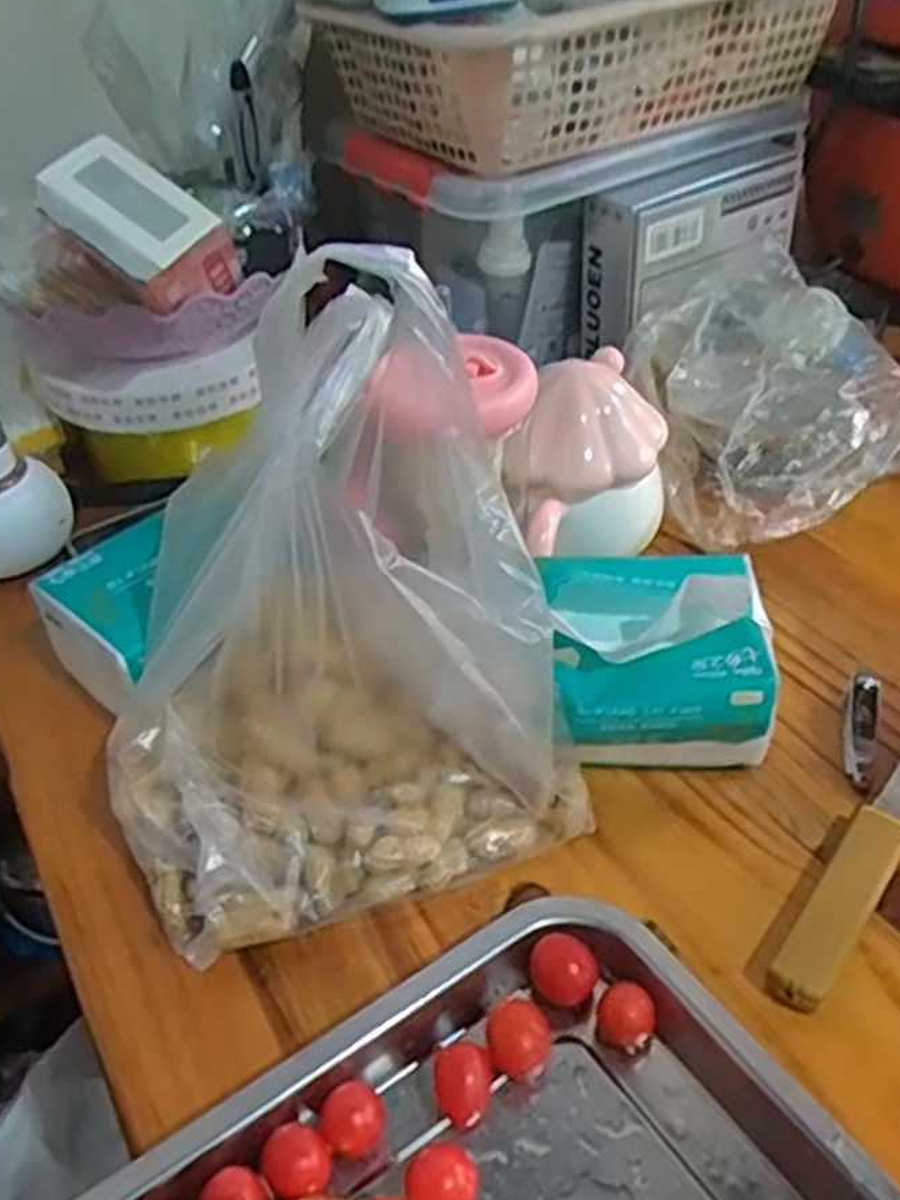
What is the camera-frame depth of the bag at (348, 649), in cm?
38.9
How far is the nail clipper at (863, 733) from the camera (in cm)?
46.5
